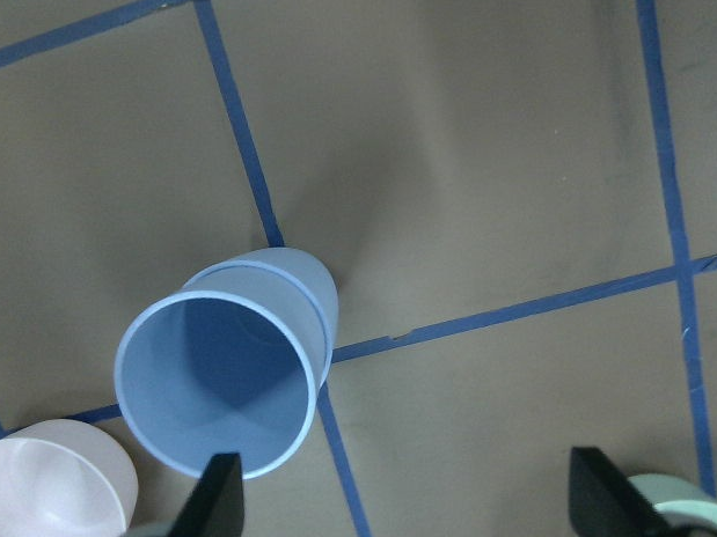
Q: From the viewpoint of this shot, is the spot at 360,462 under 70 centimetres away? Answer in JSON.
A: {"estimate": true}
